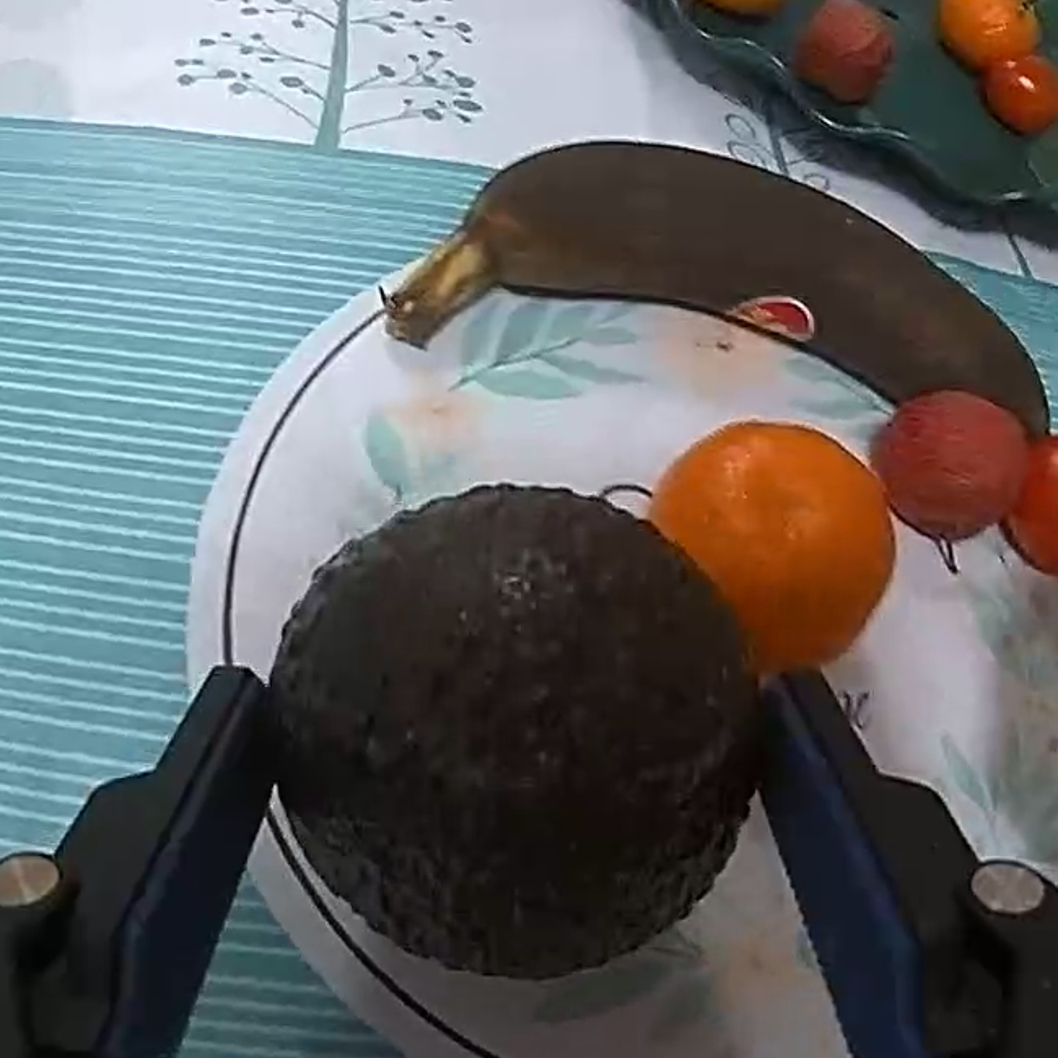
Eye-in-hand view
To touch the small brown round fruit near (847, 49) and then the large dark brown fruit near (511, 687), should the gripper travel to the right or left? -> left
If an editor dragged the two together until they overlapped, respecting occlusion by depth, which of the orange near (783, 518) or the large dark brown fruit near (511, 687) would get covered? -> the orange
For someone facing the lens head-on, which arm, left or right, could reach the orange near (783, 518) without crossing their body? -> left
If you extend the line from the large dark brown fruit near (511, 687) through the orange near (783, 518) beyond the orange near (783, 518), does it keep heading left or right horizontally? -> right
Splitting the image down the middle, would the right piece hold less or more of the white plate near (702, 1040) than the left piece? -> more
